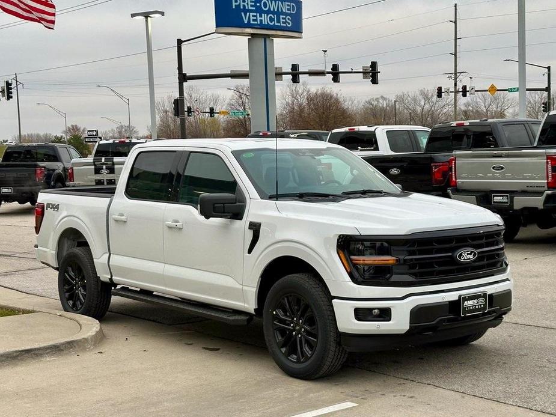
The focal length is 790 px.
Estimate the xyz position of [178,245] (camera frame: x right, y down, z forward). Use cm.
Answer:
(-91, 34, 720)

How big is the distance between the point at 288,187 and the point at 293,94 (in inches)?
2760

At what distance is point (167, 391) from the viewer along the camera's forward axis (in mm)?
5914

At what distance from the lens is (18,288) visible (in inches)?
437

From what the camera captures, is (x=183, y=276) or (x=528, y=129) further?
(x=528, y=129)

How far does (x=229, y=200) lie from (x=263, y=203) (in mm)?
281

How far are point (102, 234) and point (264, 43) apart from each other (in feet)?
90.0

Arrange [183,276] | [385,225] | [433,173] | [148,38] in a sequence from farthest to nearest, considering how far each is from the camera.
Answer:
[148,38]
[433,173]
[183,276]
[385,225]

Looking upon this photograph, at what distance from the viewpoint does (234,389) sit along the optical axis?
232 inches

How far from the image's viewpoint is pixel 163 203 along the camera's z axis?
7473 millimetres

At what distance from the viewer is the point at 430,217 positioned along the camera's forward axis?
5934 millimetres

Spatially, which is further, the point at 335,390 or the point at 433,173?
the point at 433,173

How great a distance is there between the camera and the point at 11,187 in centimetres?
2372

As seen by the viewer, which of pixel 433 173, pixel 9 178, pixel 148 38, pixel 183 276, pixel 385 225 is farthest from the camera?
pixel 148 38

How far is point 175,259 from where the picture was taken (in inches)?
285

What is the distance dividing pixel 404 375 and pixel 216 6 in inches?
1150

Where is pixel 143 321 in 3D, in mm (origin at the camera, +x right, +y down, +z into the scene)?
(-1489, 1247, 8695)

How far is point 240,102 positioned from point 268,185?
222 feet

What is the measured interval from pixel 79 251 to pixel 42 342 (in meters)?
1.61

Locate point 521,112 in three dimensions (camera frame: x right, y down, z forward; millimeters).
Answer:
(8802, -3467, 28422)

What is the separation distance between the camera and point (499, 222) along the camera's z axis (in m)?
6.38

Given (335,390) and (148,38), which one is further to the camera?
(148,38)

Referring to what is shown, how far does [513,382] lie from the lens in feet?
19.4
